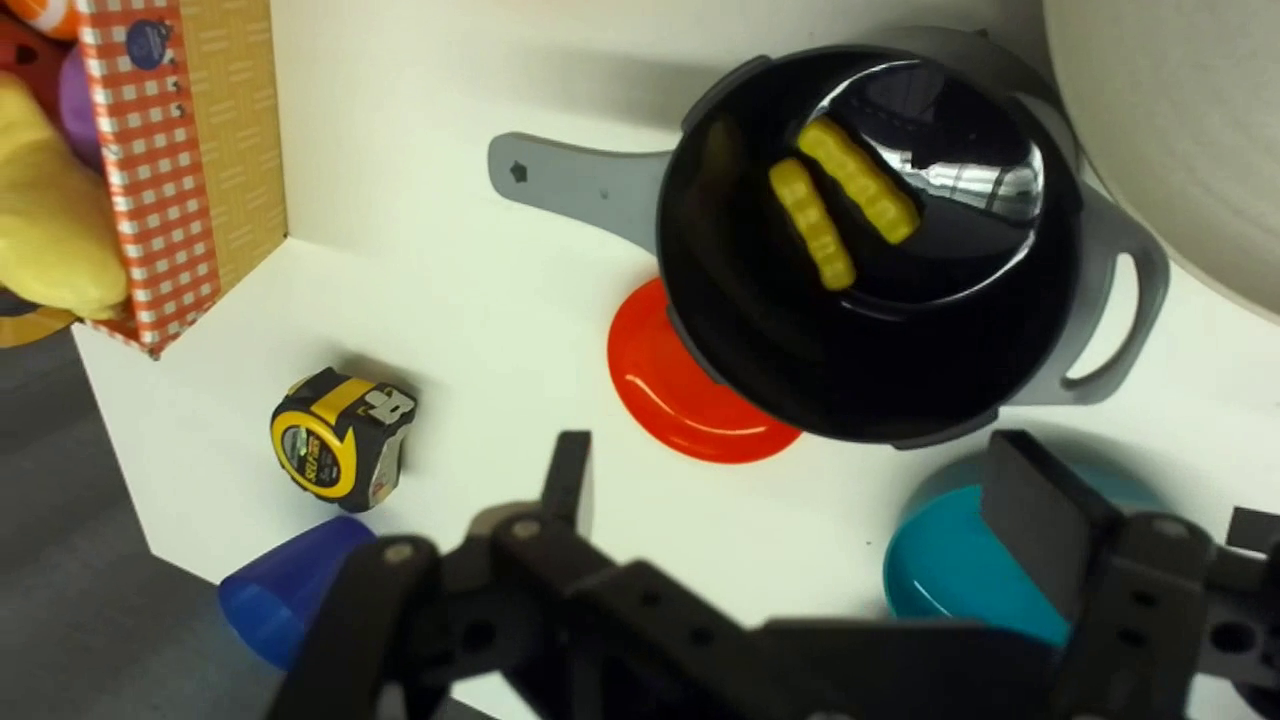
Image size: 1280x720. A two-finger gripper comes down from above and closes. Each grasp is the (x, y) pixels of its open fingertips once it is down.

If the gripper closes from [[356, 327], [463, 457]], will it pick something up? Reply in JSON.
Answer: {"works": false, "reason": "slips"}

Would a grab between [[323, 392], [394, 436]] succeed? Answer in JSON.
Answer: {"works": false, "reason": "too_narrow"}

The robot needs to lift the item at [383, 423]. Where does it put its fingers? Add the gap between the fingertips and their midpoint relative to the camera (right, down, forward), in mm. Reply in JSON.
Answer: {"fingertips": [[313, 363], [410, 487]], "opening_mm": 90, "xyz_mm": [-163, 37, 425]}

